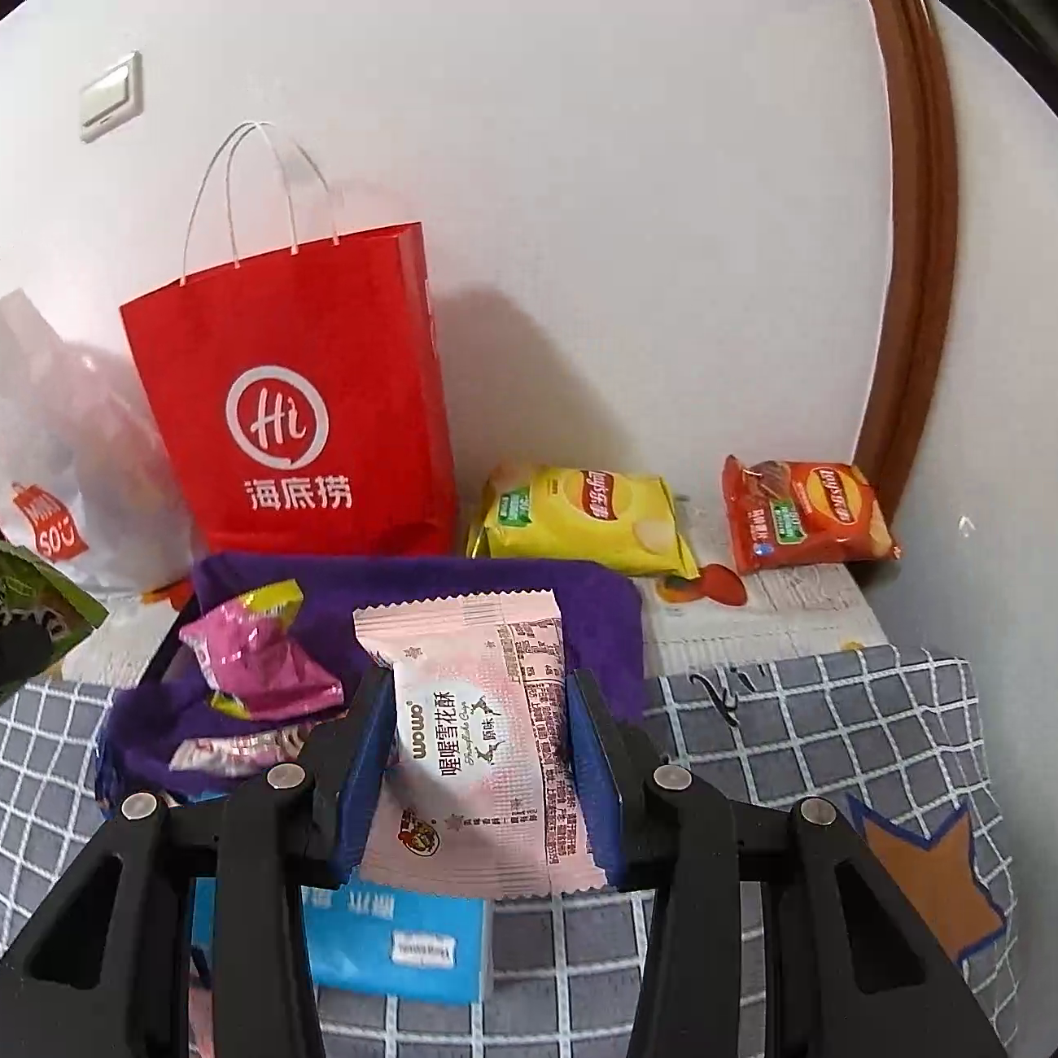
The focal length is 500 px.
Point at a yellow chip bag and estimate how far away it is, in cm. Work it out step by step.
Location: (539, 512)
Edges: (482, 508), (677, 529)
Size in the image = √((677 − 482)² + (529 − 508)²) = 196 px
Real size ≈ 16.6 cm
Depth = focal length × real size / size in the image = 500 × 16.6 / 196 = 42.3 cm
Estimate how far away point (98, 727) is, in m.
0.293
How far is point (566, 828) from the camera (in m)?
0.091
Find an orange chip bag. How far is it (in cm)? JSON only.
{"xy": [788, 512], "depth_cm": 39.3}
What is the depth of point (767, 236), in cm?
33.3
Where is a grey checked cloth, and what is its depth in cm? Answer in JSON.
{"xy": [883, 725], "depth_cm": 25.9}
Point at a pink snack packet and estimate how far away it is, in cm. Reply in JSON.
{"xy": [476, 813], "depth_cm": 9.1}
